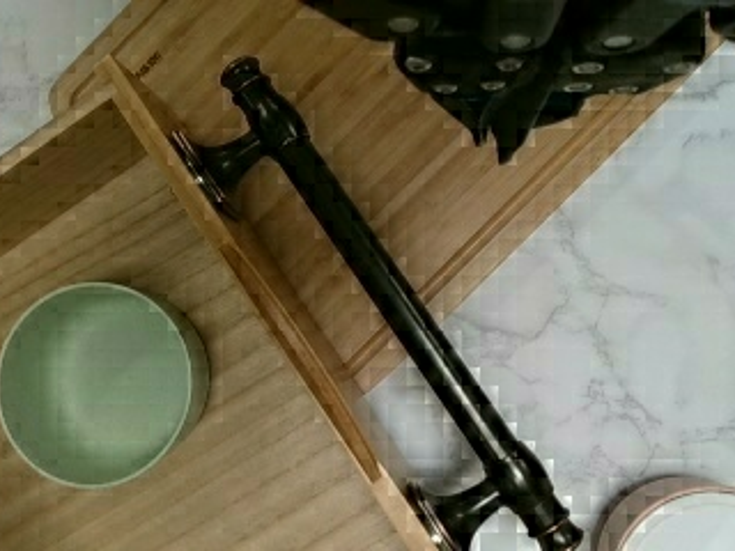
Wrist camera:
Please tell me the depth of the cutting board at pixel (407, 127) as seen from the camera. Tell me briefly.
=> It's roughly 45.8 cm from the lens.
In terms of depth, which comes first from the camera: the pale green bowl at pixel (97, 384) or the black bar handle at pixel (373, 285)? Tell me briefly.
=> Should be the black bar handle.
What's the distance to point (396, 428) from the camera position? Tell me briefly.
=> Approximately 45.4 cm.
what's the real distance the cutting board at pixel (407, 127) to the pale green bowl at pixel (97, 384)
Tell me briefly.
=> Around 25.4 cm.
From point (159, 529), how far is the black bar handle at pixel (373, 285)? Tell me briefly.
=> Estimated: 20.8 cm.
